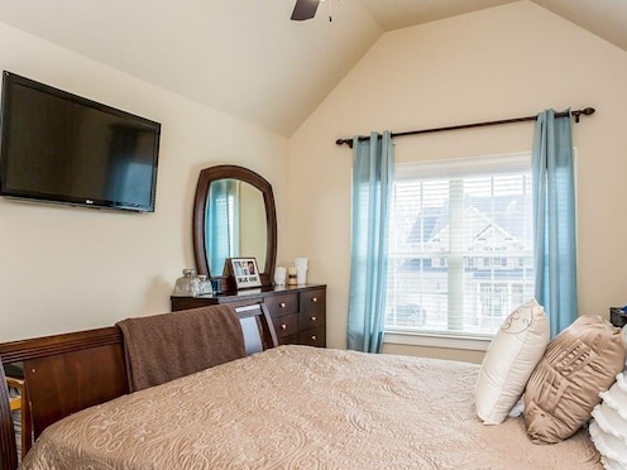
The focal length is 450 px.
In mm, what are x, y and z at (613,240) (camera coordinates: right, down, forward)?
(2321, 46, 3336)

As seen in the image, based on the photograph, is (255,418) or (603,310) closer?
(255,418)

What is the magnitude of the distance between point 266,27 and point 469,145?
1926 millimetres

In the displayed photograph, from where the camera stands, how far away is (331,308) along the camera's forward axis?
4.42m

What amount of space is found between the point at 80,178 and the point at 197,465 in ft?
6.63

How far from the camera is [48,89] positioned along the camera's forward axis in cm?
243

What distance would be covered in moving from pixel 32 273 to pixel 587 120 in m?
3.97

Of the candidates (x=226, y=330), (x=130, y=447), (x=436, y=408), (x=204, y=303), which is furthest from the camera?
(x=204, y=303)

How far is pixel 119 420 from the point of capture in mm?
1408

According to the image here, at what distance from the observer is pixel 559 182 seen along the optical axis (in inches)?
135

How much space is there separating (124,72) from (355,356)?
236 centimetres

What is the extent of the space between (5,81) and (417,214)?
3107mm

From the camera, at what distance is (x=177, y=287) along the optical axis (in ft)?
10.8

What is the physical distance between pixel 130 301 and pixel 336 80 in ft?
9.29

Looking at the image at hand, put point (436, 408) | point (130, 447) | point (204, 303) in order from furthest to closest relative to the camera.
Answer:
1. point (204, 303)
2. point (436, 408)
3. point (130, 447)

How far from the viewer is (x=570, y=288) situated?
3.32m

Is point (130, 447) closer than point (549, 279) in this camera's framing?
Yes

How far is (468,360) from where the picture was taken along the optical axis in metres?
3.77

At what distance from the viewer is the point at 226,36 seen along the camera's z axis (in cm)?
326

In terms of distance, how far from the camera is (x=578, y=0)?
312cm

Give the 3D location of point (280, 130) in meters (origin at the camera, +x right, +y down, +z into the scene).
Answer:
(-0.33, -1.04, 4.56)

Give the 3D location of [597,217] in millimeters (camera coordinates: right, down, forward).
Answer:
(2223, -131, 3397)

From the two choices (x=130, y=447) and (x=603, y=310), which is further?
(x=603, y=310)
